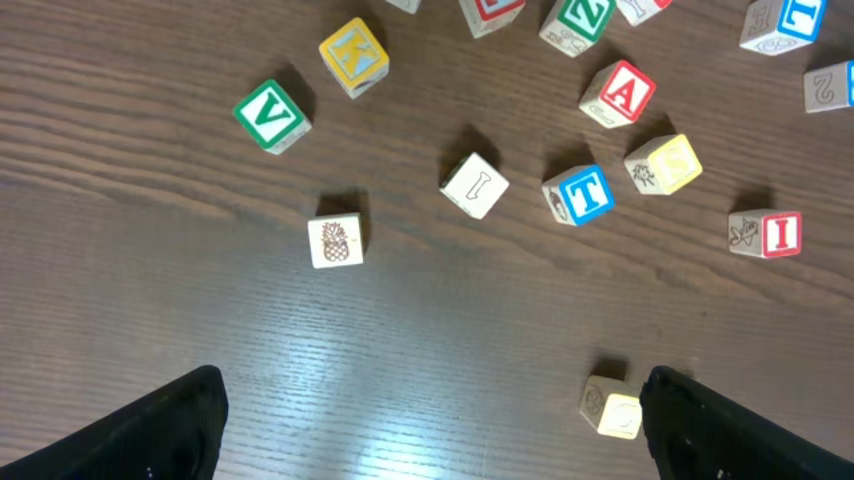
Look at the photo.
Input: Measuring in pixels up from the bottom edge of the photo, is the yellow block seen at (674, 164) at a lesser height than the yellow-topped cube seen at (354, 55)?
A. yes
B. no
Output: A.
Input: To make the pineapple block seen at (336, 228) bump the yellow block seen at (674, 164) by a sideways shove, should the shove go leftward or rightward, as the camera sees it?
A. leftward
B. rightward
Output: B.
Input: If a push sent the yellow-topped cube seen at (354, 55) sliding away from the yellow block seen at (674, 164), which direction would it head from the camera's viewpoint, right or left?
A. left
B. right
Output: A.
